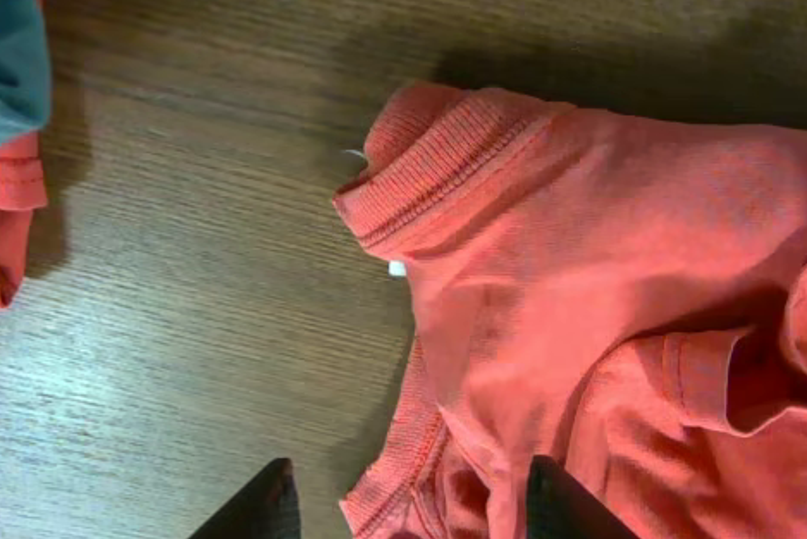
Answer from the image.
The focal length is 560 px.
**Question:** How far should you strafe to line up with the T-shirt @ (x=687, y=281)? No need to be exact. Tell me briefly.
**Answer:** 3 inches to the right.

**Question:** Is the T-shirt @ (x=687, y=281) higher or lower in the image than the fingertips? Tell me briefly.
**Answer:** The T-shirt @ (x=687, y=281) is higher in the image.

